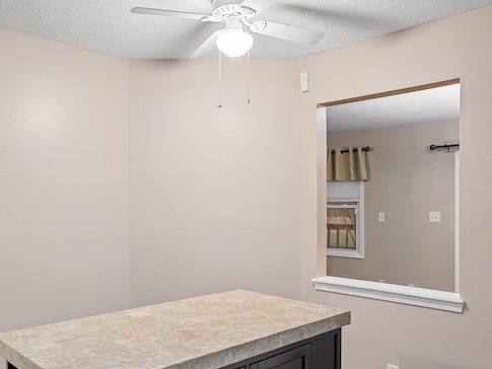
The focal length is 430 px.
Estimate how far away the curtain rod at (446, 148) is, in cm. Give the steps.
Endpoints: (428, 148), (459, 147)
Real size ≈ 32.4 cm
Size in the image = √((459 - 428)² + (148 - 147)²) = 31 px
Depth = focal length · real size / size in the image = 430 · 32.4 / 31 = 449.4 cm
